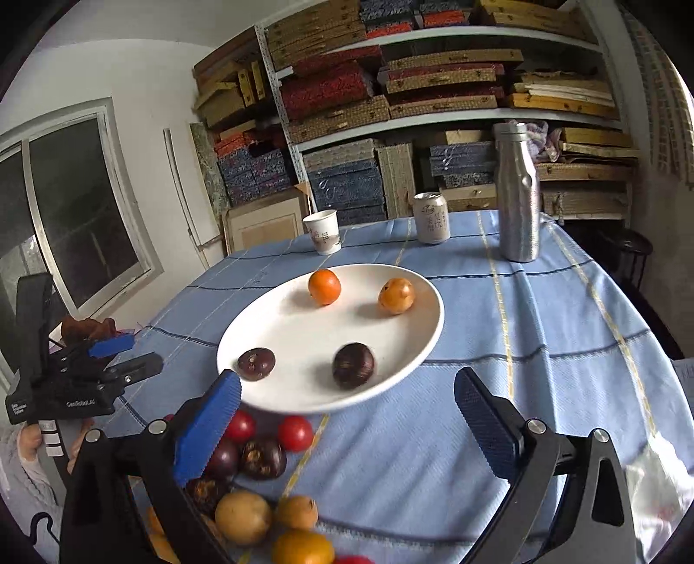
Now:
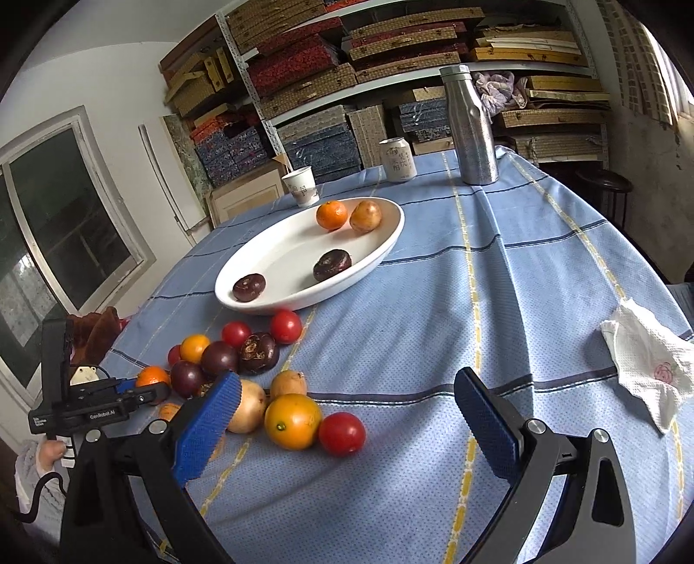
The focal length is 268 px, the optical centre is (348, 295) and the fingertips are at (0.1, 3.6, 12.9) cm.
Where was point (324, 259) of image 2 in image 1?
[343, 358]
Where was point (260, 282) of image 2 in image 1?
[269, 361]
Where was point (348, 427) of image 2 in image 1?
out of view
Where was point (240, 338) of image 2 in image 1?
[243, 433]
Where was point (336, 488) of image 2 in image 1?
out of view
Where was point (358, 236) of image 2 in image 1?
[384, 318]
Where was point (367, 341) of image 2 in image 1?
[388, 468]
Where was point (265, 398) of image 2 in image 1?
[271, 517]
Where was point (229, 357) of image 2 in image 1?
[229, 455]
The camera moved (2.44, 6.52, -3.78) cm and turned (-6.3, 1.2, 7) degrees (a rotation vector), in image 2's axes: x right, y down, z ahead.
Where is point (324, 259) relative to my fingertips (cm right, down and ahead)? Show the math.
Match in image 1: (343, 358)
Lens distortion: small
Corrected for the turn = (343, 358) rotated by (6.3, -1.2, -7) degrees = (343, 328)
Disparity in y = 328 − 259 = 69 px
Pixels from centre = 328 − 295 = 33 px
Depth = (focal length × move down − pixels from centre × move ahead) / disparity = (268 × 6.52 − 33 × (-3.78)) / 69 = (1747.36 − (-124.74)) / 69 = 1872.1 / 69 = 27.1 cm
Right of the camera = (x − centre x) × depth / focal length = (324 − 348) × 27.1 / 268 = -2.4 cm
Down from the camera = (y − centre y) × depth / focal length = (259 − 295) × 27.1 / 268 = -3.6 cm
Offset = (right, down, depth) − fingertips = (-2.4, -3.6, 27.1) − (0.1, 3.6, 12.9) = (-2.5, -7.2, 14.2) cm
Between the fingers? no
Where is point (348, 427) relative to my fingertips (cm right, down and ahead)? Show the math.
Match in image 1: out of view, so can't triangulate
Estimated depth ≈ 13.6 cm
Right of the camera ≈ 0.0 cm
Down from the camera ≈ 7.3 cm
Offset = (right, down, depth) − fingertips = (0.0, 7.3, 13.6) − (0.1, 3.6, 12.9) = (-0.1, 3.7, 0.7) cm
Between the fingers? no
